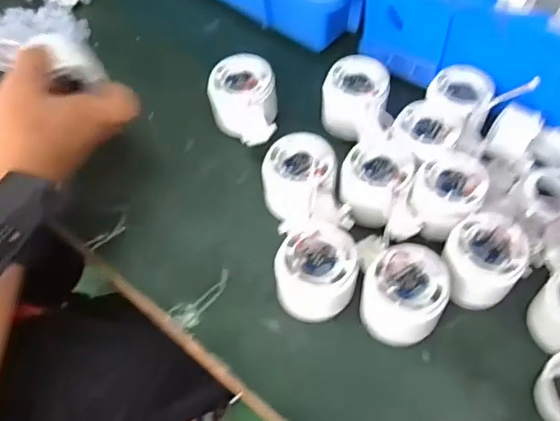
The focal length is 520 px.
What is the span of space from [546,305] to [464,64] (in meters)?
0.240

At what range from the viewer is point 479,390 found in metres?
0.370

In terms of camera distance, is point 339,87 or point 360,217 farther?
point 339,87

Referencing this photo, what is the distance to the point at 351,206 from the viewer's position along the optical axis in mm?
430

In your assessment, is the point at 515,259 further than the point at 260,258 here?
No

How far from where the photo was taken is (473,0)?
1.439ft

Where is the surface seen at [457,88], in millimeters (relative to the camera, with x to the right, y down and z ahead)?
(163, -111, 467)

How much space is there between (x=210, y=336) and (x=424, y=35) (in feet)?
1.121

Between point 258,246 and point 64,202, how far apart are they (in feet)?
0.596

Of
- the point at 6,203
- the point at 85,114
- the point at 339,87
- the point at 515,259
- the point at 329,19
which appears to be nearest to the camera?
the point at 6,203

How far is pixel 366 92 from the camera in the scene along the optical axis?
471 millimetres

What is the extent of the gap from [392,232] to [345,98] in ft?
0.445

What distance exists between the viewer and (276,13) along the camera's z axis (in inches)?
21.84

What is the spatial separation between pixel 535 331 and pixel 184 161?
335 mm

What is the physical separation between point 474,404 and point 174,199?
30.1 cm

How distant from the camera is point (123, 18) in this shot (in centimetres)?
63.2

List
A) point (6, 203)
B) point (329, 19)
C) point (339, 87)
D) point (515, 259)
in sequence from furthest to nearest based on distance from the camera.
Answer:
point (329, 19) > point (339, 87) > point (515, 259) > point (6, 203)

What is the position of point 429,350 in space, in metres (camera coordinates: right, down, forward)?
(0.112, 0.106, 0.383)

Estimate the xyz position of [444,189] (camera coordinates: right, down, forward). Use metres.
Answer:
(0.132, -0.017, 0.410)

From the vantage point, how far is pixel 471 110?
1.510 feet

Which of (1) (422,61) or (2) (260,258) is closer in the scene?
(2) (260,258)

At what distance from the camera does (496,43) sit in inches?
17.59

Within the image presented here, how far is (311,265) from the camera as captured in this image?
0.375 meters
